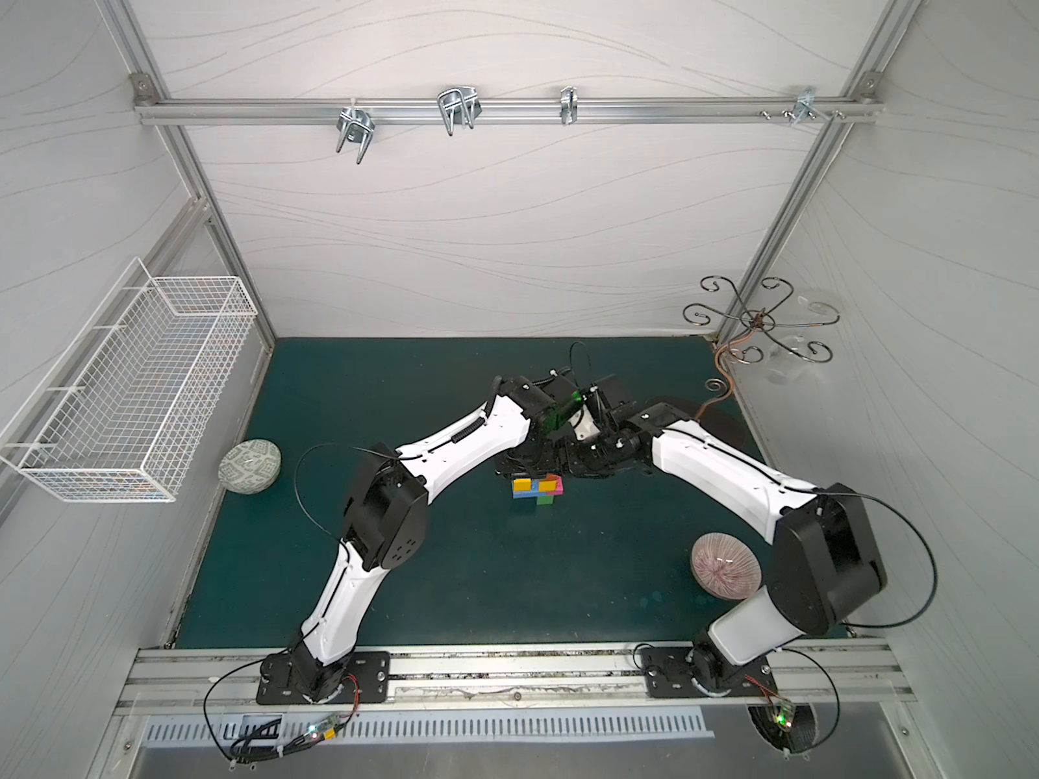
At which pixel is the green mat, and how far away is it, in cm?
(656, 557), 84.2 cm
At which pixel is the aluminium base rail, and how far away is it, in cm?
(869, 673), 76.3 cm
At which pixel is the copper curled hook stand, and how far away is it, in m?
(751, 323), 0.825 m
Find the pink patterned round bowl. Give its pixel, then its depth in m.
(726, 567), 0.847 m
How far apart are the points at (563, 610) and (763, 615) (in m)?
0.352
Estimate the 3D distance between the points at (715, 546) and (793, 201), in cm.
70.0
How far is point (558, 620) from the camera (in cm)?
80.0
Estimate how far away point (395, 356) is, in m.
1.203
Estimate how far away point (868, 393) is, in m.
0.813
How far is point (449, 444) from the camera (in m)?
0.564
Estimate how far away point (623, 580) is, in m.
0.855
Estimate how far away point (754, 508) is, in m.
0.491
